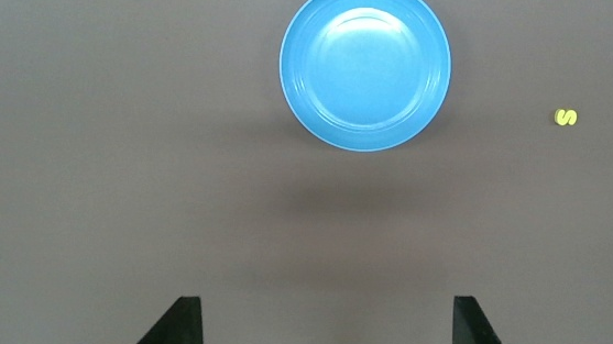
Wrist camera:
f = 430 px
Q: pointing at the blue plate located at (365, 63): required horizontal and vertical move
[A] right: 22 mm; down: 128 mm
[B] left: 22 mm; up: 128 mm
[C] left: 22 mm; down: 128 mm
[D] right: 22 mm; up: 128 mm
A: [D]
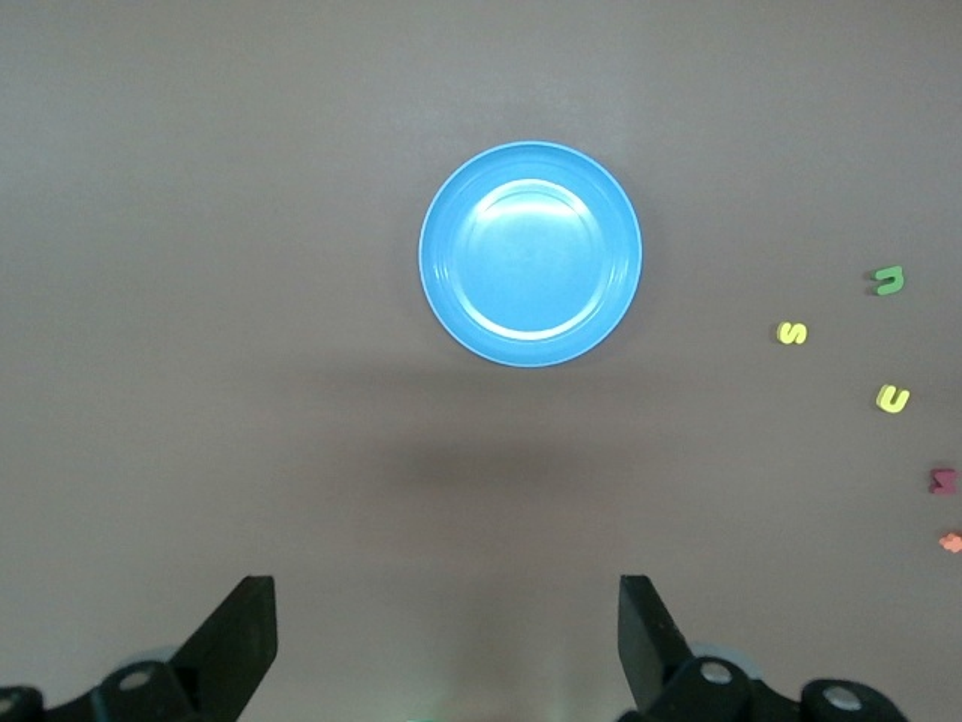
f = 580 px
Q: pointing at the blue plate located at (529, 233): required horizontal and vertical move
[A] left: 50 mm; up: 151 mm
[B] right: 50 mm; up: 151 mm
[C] right: 50 mm; down: 151 mm
[D] left: 50 mm; down: 151 mm
A: [B]
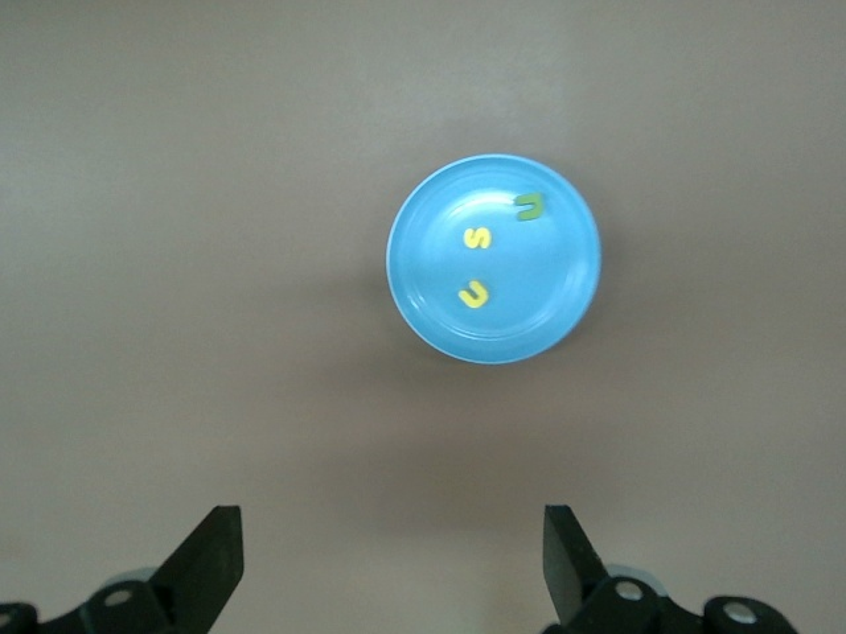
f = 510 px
Q: pointing at the blue plate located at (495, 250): required horizontal and vertical move
[A] right: 75 mm; up: 103 mm
[B] left: 75 mm; up: 103 mm
[C] right: 75 mm; down: 103 mm
[D] left: 75 mm; down: 103 mm
A: [A]
